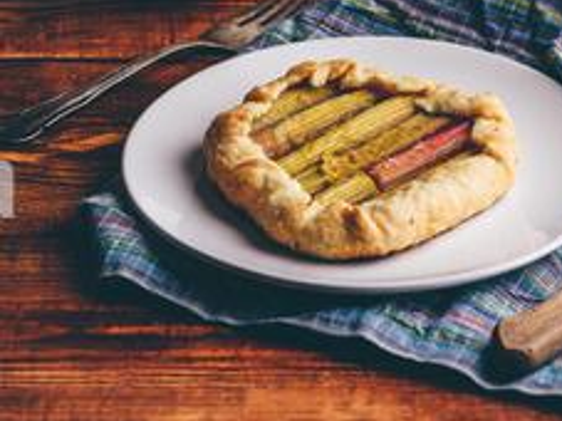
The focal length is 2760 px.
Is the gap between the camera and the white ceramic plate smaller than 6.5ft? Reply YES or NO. YES
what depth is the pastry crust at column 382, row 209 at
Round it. 5ft
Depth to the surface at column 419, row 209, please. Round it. 5ft
